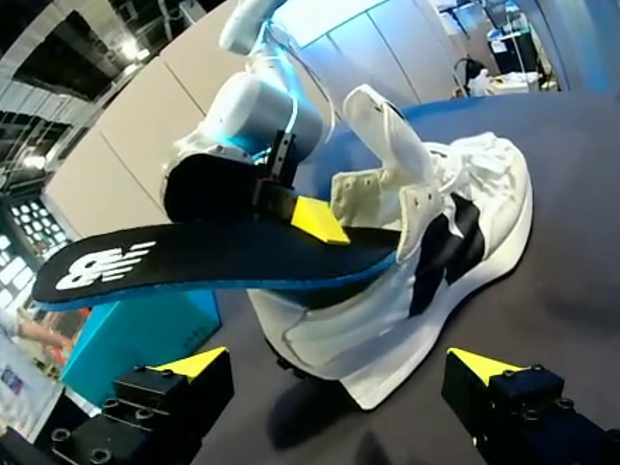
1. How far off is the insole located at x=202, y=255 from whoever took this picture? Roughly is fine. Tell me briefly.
0.14 metres from the camera.
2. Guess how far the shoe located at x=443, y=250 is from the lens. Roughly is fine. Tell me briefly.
About 0.18 metres.
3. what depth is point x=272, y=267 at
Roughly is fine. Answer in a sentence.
It's about 0.14 metres away.
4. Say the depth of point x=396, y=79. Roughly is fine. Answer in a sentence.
It's roughly 2.29 metres from the lens.
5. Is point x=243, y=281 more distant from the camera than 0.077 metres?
yes
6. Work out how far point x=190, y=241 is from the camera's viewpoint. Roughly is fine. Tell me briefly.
Estimated at 0.15 metres.
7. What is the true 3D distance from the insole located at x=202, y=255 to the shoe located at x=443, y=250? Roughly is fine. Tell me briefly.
Somewhere around 0.15 metres.
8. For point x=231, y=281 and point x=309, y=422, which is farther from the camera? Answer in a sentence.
It's point x=309, y=422.
